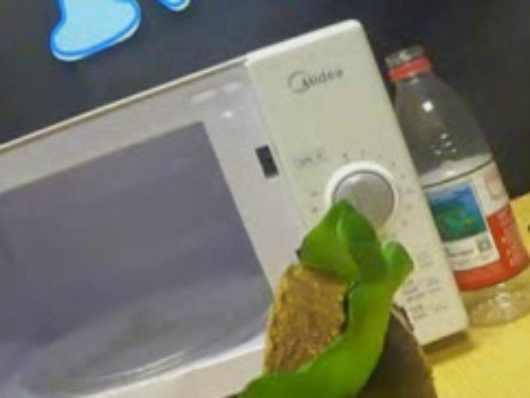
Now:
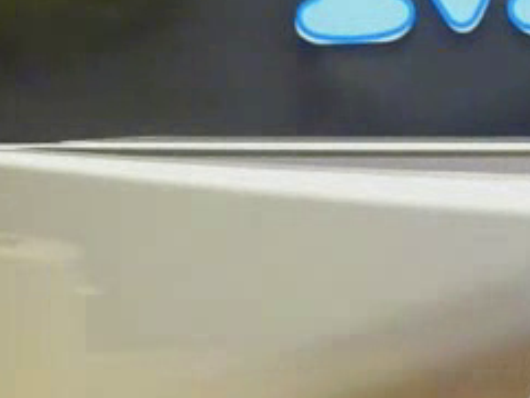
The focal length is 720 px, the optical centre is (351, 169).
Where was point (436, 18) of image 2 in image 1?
[157, 6]
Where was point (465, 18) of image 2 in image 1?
out of view
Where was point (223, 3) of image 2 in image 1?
out of view
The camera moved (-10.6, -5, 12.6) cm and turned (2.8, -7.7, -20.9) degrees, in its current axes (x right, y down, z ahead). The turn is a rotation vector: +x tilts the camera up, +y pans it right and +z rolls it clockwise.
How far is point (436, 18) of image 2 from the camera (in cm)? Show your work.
Match in image 1: (157, 6)
Lens distortion: too large to triangulate
Depth ≈ 64.9 cm
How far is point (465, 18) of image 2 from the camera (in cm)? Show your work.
Match in image 1: out of view, so can't triangulate
Depth ≈ 64.5 cm
